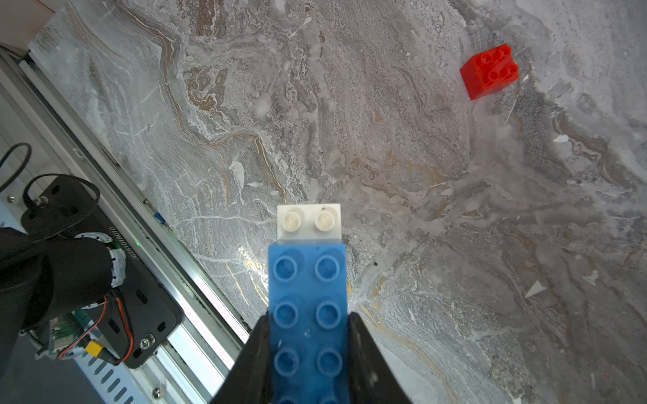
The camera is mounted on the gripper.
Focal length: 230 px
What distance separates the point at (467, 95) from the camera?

~22.2 cm

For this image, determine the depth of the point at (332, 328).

~8.3 cm

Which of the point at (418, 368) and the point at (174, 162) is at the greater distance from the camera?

The point at (174, 162)

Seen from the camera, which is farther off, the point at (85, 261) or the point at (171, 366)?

The point at (171, 366)

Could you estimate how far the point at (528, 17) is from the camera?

~22.2 cm

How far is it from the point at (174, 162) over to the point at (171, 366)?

~19.5 cm

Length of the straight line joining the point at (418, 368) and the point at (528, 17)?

~33.4 cm

